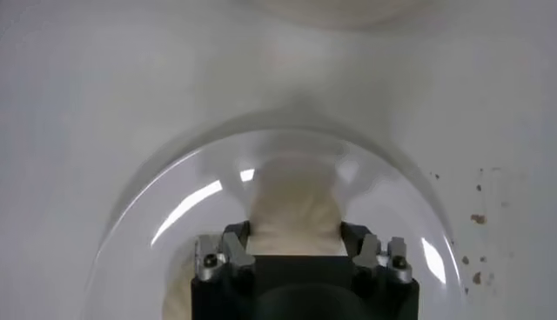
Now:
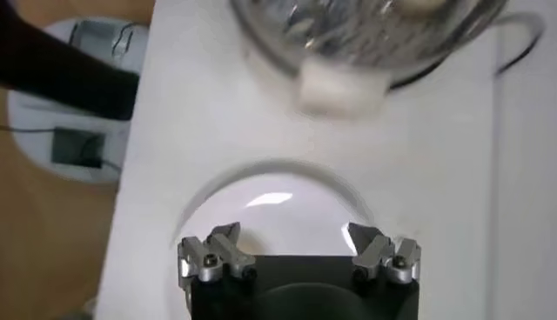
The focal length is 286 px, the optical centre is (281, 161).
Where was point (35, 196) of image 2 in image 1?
out of view
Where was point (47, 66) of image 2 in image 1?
out of view
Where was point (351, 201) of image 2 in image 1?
[392, 165]
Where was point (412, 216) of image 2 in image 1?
[494, 180]
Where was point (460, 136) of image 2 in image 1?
out of view
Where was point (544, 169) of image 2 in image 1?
out of view
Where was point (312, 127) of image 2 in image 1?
[315, 46]
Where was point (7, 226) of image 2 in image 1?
out of view
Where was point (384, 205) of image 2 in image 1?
[447, 167]
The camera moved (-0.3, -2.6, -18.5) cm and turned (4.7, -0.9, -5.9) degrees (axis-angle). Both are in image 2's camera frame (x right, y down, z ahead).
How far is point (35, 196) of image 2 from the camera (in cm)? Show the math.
Match in image 1: out of view, so can't triangulate
Depth by eye ≈ 115.4 cm
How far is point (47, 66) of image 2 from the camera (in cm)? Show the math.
Match in image 1: out of view, so can't triangulate
Depth by eye ≈ 67.1 cm
